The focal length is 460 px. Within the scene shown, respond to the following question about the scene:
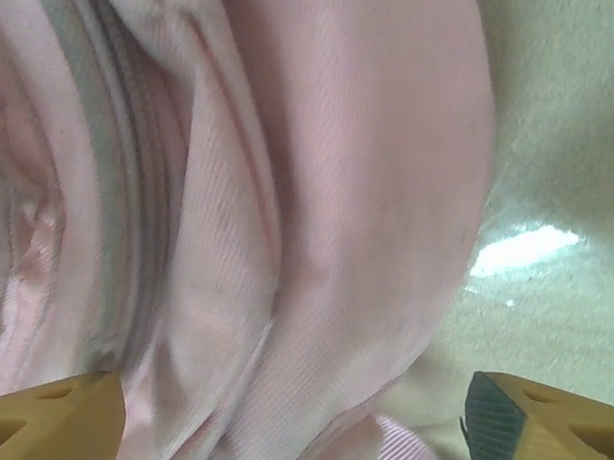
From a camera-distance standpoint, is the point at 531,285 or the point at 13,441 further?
the point at 531,285

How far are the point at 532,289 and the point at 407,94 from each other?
2.58 inches

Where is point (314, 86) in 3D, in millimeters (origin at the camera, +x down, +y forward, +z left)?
(-24, 76, -1)

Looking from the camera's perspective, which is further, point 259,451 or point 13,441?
point 259,451

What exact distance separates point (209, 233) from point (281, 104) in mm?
26

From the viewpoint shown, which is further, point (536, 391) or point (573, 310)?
point (573, 310)

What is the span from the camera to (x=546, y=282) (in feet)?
0.37

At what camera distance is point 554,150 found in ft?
0.31

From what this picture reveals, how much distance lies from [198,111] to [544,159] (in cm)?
7.1

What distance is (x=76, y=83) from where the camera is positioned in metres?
0.08

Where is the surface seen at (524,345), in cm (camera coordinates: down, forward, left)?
(3.2, 12.7, -6.0)

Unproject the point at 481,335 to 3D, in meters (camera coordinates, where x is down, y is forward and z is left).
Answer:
(0.031, 0.134, -0.051)

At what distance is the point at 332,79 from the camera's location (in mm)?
75

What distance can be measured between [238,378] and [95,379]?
27 millimetres

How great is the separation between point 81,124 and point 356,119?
0.05 metres

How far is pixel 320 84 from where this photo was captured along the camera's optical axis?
0.08 m

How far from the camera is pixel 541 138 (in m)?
0.09

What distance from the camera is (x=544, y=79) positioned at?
0.288 feet

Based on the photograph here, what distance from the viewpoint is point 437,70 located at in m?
0.08

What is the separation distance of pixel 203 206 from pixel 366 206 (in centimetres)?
2.9

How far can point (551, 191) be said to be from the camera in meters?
0.10
